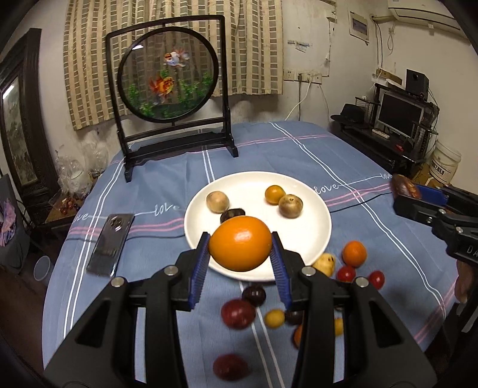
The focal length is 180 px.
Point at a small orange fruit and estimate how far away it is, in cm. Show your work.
Pixel: (274, 192)
Edge pixels: (267, 202), (280, 186)
Span in the image = sqrt((280 - 267)^2 + (202 - 186)^2) = 21 px
True span ≈ 3.9 cm
Depth = focal length * true span / span in the image = 180 * 3.9 / 21 = 33.4 cm
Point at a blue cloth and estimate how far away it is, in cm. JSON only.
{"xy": [307, 159], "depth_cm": 50.6}
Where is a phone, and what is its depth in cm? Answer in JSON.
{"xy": [108, 247], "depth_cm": 27.4}
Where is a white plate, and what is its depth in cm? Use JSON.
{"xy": [306, 235], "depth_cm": 29.8}
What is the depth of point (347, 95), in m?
1.223
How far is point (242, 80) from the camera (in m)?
0.993
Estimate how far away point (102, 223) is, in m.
0.323
